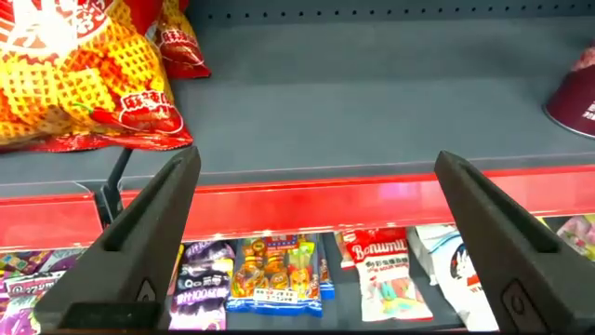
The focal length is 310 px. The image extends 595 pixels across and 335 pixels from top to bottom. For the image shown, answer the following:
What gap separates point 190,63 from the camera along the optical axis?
12.12 inches

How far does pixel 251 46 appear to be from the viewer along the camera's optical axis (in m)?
0.37

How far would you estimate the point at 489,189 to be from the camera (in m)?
0.10

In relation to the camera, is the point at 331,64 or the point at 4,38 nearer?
the point at 4,38

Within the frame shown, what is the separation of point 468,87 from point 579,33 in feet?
0.82

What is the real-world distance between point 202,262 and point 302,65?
44.3 centimetres

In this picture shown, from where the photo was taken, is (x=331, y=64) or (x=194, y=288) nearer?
(x=331, y=64)

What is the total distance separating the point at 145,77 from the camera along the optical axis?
0.718 feet

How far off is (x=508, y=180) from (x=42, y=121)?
336 mm

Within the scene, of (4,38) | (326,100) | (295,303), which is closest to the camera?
(4,38)

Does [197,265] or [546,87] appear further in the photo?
[197,265]

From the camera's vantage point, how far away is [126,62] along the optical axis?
213mm

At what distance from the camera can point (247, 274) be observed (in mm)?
581

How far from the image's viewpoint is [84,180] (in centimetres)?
20.8

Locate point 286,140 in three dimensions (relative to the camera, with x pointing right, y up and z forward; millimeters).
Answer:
(-8, 26, 241)

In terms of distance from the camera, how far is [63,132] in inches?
8.66

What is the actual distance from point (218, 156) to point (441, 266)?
511 mm

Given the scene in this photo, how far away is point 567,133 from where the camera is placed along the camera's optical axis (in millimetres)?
254

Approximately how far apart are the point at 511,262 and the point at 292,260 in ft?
1.75

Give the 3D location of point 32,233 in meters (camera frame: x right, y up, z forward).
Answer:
(-0.187, -0.042, 0.211)

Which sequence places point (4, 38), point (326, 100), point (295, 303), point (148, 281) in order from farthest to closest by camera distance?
1. point (295, 303)
2. point (326, 100)
3. point (4, 38)
4. point (148, 281)

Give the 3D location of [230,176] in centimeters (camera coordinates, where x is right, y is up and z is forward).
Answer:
(-4.7, -0.3, 21.3)

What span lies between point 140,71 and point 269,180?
12.3 centimetres
